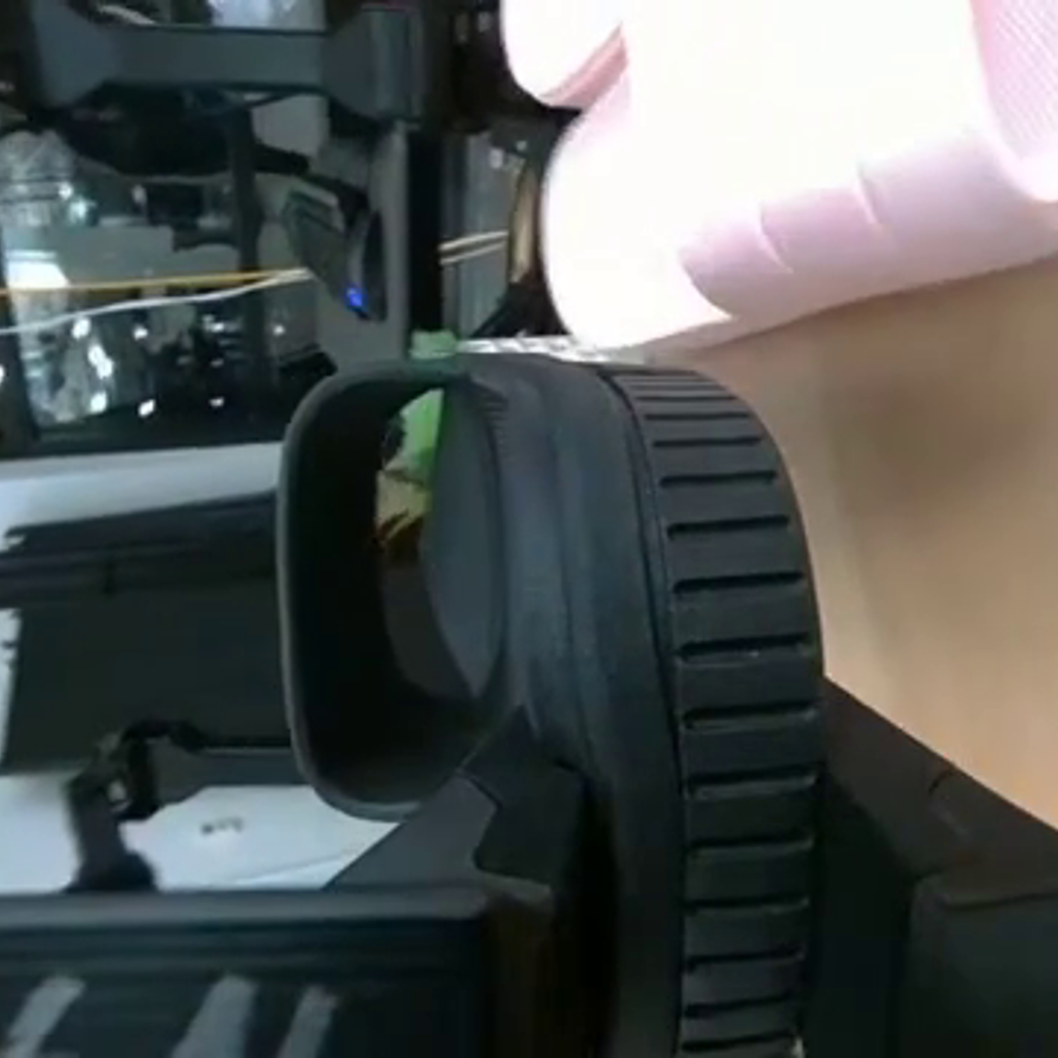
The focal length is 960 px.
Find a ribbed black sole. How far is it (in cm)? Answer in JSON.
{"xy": [733, 586], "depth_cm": 8.1}
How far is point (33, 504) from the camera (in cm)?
343.0
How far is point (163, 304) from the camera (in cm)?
357.9
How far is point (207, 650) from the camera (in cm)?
334.3
